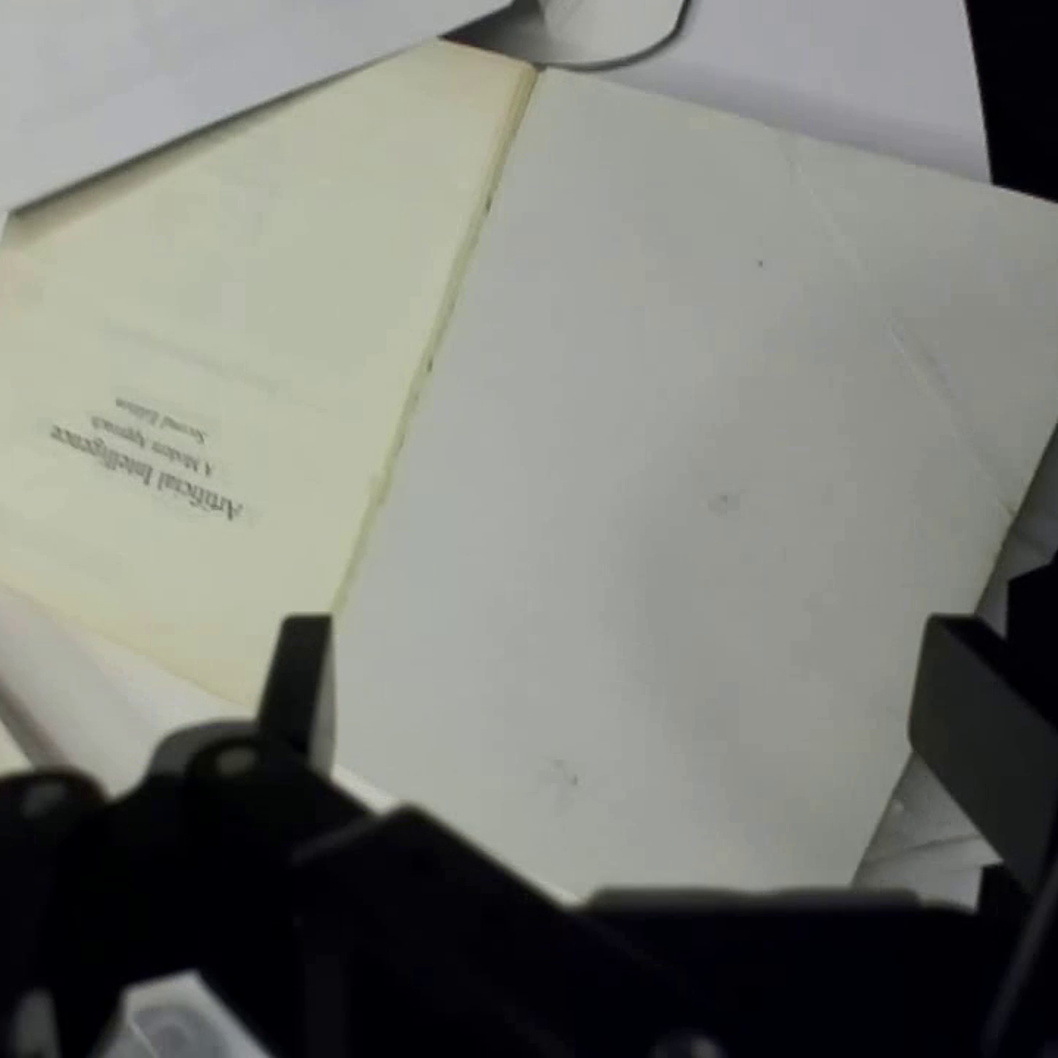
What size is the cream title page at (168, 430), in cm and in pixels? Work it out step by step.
Actual size ≈ 20.6 cm
Edge pixels: (94, 633), (291, 99)
Size in the image = √((291 - 94)² + (633 - 99)²) = 569 px
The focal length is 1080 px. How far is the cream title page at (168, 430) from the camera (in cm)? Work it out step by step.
Depth = focal length · actual size / size in the image = 1080 · 20.6 / 569 = 39.1 cm
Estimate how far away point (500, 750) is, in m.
0.345
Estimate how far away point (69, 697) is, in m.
0.461
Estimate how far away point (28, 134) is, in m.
0.395
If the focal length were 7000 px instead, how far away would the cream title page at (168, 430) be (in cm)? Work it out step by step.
Depth = focal length · actual size / size in the image = 7000 · 20.6 / 569 = 253.4 cm
